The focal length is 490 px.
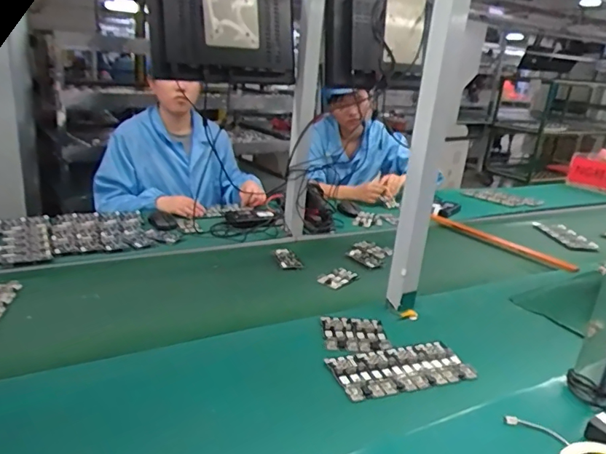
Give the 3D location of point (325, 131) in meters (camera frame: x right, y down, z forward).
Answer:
(0.082, -0.358, 1.819)

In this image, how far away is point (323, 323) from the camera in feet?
2.887

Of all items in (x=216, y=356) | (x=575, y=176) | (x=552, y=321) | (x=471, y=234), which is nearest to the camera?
(x=216, y=356)

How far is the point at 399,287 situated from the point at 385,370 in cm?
22.0

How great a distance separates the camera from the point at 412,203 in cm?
89.3

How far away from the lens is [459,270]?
118.3cm

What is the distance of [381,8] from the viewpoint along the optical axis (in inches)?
50.45

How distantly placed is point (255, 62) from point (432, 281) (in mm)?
643

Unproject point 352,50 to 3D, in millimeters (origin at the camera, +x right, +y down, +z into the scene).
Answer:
(128, -462, 1278)

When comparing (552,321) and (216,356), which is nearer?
(216,356)

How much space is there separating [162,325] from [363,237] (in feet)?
2.288

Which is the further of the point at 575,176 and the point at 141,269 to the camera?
the point at 575,176

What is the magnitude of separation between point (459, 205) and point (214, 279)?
1056 millimetres

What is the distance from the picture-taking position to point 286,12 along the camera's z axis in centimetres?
118.0

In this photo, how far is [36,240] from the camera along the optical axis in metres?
1.123

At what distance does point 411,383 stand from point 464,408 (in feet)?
0.293

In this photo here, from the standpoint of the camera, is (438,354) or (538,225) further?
(538,225)

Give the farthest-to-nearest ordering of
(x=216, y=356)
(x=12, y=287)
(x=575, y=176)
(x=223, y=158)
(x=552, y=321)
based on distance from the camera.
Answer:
(x=575, y=176) → (x=223, y=158) → (x=552, y=321) → (x=12, y=287) → (x=216, y=356)

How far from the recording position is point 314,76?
48.88 inches

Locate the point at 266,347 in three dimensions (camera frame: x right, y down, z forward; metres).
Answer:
(-0.061, 0.199, 0.800)

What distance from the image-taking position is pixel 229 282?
1.014m

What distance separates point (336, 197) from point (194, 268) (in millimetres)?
635

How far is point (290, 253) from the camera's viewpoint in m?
1.195
